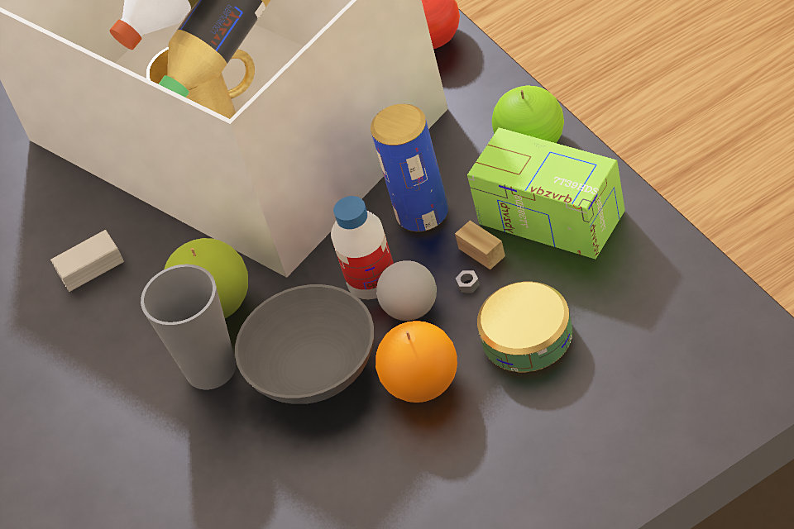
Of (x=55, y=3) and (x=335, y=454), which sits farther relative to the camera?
(x=55, y=3)

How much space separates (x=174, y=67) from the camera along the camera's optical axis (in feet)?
6.446

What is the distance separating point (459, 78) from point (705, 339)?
437mm

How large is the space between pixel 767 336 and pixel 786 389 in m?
0.061

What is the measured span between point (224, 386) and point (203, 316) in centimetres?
11.0

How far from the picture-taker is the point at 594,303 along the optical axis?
1837 mm

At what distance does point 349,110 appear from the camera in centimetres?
190.1

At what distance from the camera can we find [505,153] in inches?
73.97

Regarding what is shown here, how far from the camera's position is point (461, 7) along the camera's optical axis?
3.450 m

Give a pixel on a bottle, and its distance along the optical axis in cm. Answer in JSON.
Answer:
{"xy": [208, 41], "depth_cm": 195.7}

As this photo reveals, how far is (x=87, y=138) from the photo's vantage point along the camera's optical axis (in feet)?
6.610

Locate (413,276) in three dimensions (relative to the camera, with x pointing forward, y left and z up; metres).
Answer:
(1.829, -0.016, -0.011)

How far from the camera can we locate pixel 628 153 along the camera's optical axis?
10.350ft

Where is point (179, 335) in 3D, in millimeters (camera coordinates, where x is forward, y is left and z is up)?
(1782, 198, -65)

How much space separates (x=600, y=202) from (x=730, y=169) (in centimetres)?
129.9

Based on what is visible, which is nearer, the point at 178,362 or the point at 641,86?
the point at 178,362

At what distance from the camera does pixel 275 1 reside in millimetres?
2105

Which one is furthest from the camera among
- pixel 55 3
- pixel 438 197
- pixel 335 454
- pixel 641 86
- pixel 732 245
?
pixel 641 86

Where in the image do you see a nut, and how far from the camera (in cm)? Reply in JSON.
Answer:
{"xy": [466, 277], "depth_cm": 188.1}
